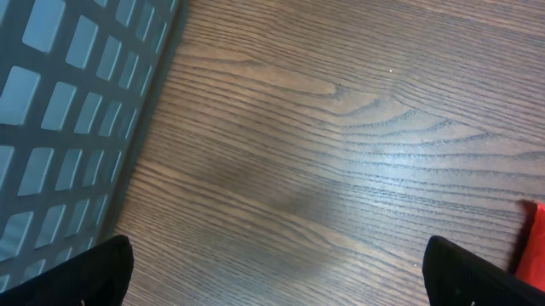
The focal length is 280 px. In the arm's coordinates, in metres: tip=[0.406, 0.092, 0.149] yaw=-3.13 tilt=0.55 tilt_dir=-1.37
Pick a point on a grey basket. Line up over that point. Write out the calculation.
Grey basket: pixel (88, 49)
Spot straight below the gripper: (291, 205)
Error right in the image ≈ -0.107 m
Error up in the image ≈ 0.094 m
Image right, in the arm's axes = (cos(yaw), sin(yaw)) = (cos(-3.13), sin(-3.13)) = (-1.000, -0.012)
Image up, in the arm's axes = (-sin(yaw), cos(yaw)) = (0.012, -1.000)
Move = error right × image right + error up × image up = -0.107 × (-1.000, -0.012) + 0.094 × (0.012, -1.000) = (0.108, -0.093) m
Target = tip + move = (0.406, 0.092) + (0.108, -0.093) = (0.514, -0.001) m
Length of the move = √(0.108² + (-0.093)²) = 0.143 m
Lined up before moving (within 0.02 m)? 0.143 ≥ 0.02, so no
